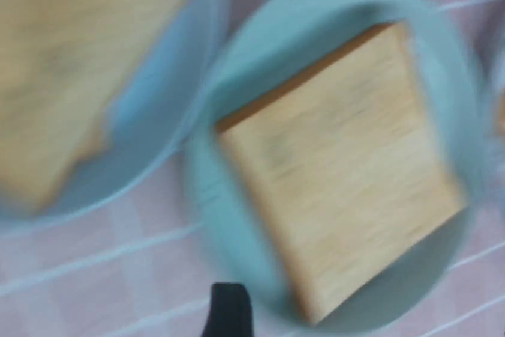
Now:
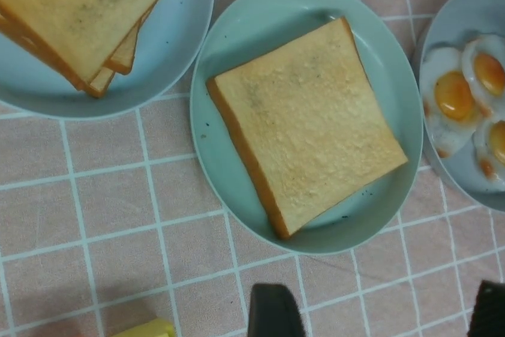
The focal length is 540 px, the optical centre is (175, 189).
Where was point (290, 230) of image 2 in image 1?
[324, 313]
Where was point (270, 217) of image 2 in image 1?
[295, 284]
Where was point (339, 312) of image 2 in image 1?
out of view
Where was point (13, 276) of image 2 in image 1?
out of view
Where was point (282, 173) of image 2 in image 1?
[318, 247]
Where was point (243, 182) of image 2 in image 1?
[263, 240]
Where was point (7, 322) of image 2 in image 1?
out of view
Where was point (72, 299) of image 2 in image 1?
out of view
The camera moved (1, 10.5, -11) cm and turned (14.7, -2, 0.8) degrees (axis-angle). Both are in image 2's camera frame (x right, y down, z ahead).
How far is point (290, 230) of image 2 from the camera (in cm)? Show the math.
Match in image 1: (324, 313)
Lens distortion: small
Corrected for the turn = (324, 313) rotated by (-14.7, 2, -0.8) degrees = (364, 472)
Shift in y = 472 − 230 = 242 px
Pixels from centre = 472 − 189 = 283 px
Depth = (focal length × move down − pixels from centre × move ahead) / shift = (540 × 10.5 − 283 × (-11)) / 242 = (5670 − (-3113)) / 242 = 8783 / 242 = 36.3 cm
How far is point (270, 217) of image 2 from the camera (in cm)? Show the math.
Match in image 1: (295, 284)
Lens distortion: small
Corrected for the turn = (295, 284) rotated by (-14.7, 2, -0.8) degrees = (328, 437)
Shift in y = 437 − 217 = 220 px
Pixels from centre = 437 − 189 = 248 px
Depth = (focal length × move down − pixels from centre × move ahead) / shift = (540 × 10.5 − 248 × (-11)) / 220 = (5670 − (-2728)) / 220 = 8398 / 220 = 38.2 cm
